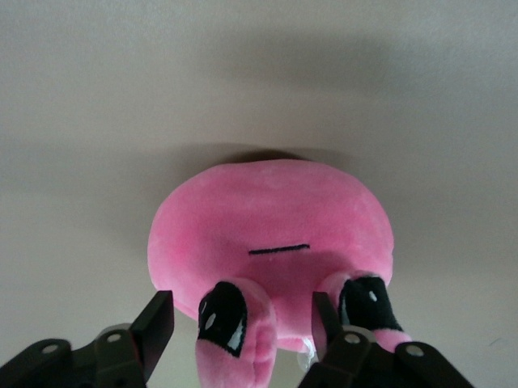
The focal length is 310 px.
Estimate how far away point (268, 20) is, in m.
0.229
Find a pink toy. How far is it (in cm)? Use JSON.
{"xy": [248, 238], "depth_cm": 18.3}
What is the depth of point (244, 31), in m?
0.232
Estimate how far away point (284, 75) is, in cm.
24.9
